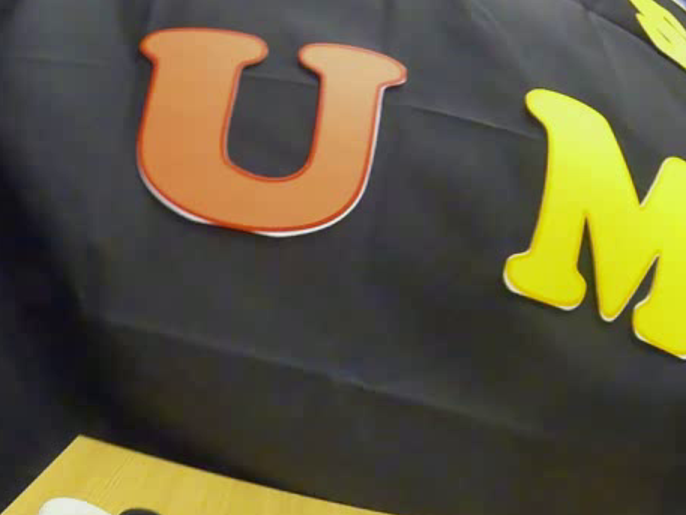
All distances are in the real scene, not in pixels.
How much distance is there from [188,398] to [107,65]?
49.8 cm

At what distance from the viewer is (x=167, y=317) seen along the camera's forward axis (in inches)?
21.10

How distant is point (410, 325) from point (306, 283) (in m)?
0.130

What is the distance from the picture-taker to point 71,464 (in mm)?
422

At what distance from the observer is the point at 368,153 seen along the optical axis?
551mm

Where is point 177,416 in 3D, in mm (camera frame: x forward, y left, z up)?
(543, 202, -226)

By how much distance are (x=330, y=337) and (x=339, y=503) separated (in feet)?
0.827

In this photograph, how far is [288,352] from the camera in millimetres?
545

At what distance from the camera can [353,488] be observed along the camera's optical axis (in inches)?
21.88

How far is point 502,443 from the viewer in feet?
1.840

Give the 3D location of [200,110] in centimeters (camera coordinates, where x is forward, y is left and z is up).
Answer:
(53.7, 14.9, 20.5)

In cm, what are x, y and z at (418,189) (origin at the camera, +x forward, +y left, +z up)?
(55.2, -9.0, 9.0)

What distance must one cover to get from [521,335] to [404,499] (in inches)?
10.98

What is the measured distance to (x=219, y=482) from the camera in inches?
19.70

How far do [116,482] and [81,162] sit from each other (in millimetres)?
438

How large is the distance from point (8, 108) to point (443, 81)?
53.2 cm

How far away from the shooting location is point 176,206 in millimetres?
534

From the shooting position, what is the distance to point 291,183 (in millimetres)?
547
